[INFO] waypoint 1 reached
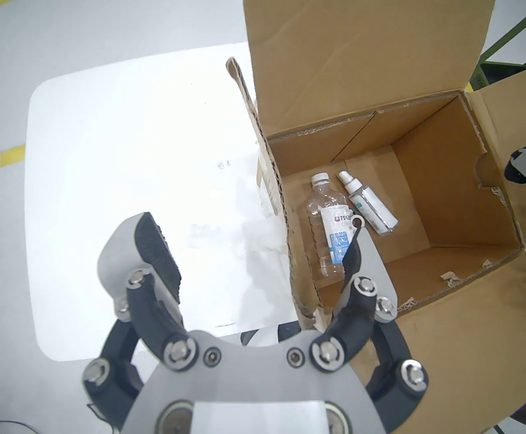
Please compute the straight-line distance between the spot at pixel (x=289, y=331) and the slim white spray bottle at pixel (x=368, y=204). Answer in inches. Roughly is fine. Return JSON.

{"answer_in": 11}

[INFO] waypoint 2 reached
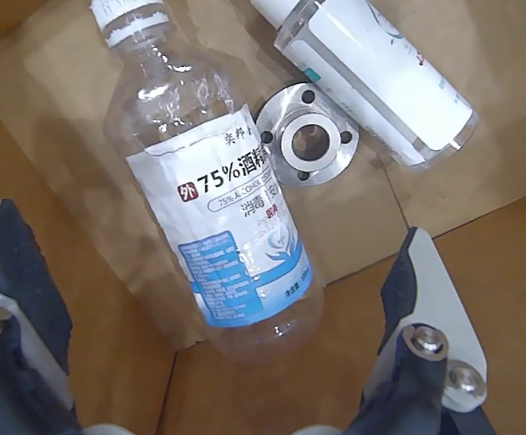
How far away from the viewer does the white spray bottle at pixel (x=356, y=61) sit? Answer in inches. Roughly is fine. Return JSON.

{"answer_in": 6}

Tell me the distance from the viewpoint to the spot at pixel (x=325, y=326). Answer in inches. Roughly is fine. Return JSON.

{"answer_in": 9}

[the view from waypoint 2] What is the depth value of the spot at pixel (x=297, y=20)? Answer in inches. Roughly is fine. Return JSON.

{"answer_in": 6}

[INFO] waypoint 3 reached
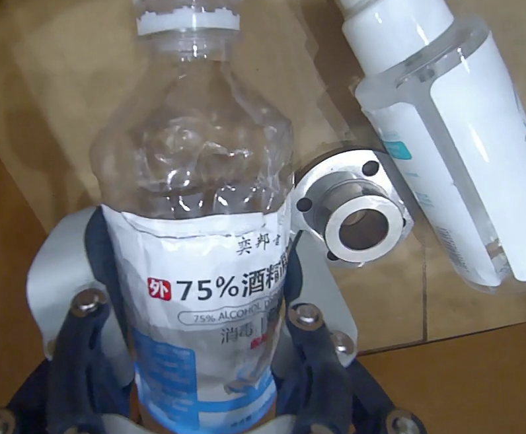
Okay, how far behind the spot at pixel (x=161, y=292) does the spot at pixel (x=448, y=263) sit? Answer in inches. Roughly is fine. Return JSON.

{"answer_in": 3}

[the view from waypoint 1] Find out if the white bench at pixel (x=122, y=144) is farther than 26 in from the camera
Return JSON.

{"answer": false}

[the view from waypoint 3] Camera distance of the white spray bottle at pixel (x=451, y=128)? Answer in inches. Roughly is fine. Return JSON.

{"answer_in": 4}

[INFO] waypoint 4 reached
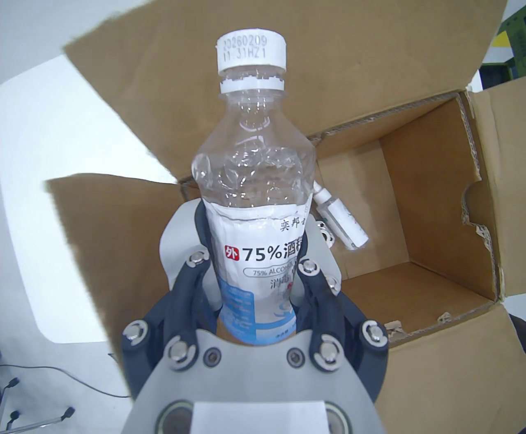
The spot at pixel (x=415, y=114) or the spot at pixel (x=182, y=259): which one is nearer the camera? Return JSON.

{"answer": "spot at pixel (x=182, y=259)"}

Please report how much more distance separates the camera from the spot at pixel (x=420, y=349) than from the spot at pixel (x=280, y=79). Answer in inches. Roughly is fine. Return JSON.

{"answer_in": 4}

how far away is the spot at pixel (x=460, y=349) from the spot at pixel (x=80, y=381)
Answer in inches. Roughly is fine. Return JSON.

{"answer_in": 71}

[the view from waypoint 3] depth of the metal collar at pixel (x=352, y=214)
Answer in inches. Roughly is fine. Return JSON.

{"answer_in": 5}

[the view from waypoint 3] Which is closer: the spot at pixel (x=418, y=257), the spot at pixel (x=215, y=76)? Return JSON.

{"answer": "spot at pixel (x=215, y=76)"}

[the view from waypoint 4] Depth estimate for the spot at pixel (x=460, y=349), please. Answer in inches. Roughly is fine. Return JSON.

{"answer_in": 7}

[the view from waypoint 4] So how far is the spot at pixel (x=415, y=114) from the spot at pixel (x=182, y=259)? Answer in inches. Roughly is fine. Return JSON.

{"answer_in": 11}

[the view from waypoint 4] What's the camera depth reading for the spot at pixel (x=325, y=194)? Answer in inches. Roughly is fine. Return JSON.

{"answer_in": 12}

